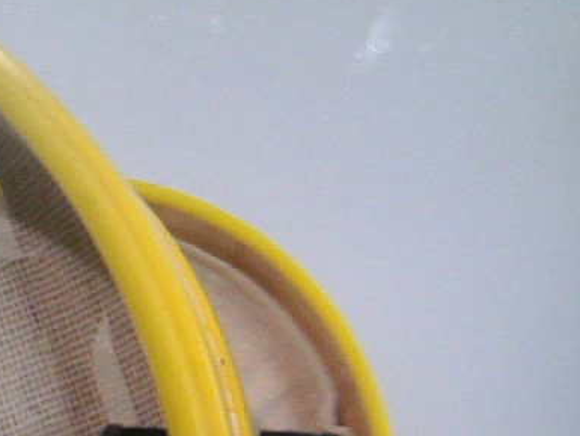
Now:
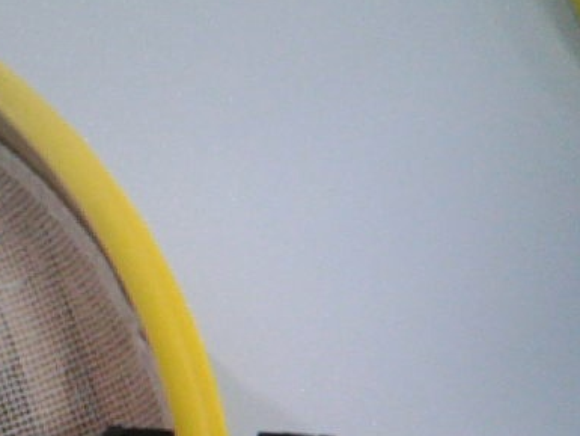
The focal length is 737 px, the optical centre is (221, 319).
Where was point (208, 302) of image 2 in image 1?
[386, 357]
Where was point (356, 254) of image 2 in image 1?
[507, 334]
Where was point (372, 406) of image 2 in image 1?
out of view
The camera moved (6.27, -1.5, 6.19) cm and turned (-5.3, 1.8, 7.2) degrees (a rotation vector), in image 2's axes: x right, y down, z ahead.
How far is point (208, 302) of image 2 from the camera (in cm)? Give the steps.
Same point in image 1: (386, 357)
Lens distortion: small
With the camera's turn undone = (386, 357) rotated by (5.3, -1.8, -7.2) degrees = (361, 270)
Disparity in x = 361 - 208 = 153 px
Pixels from centre = 361 - 221 = 140 px
Depth = (focal length * move right - pixels from centre * move ahead) / disparity = (737 * 6.27 - 140 * 6.19) / 153 = (4620.99 - 866.6) / 153 = 3754.39 / 153 = 24.5 cm
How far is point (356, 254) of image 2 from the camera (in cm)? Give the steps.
Same point in image 1: (507, 334)
Lens distortion: small
With the camera's turn undone = (507, 334) rotated by (5.3, -1.8, -7.2) degrees = (477, 232)
Disparity in x = 477 - 356 = 121 px
Pixels from centre = 477 - 221 = 256 px
Depth = (focal length * move right - pixels from centre * move ahead) / disparity = (737 * 6.27 - 256 * 6.19) / 121 = (4620.99 - 1584.64) / 121 = 3036.35 / 121 = 25.1 cm
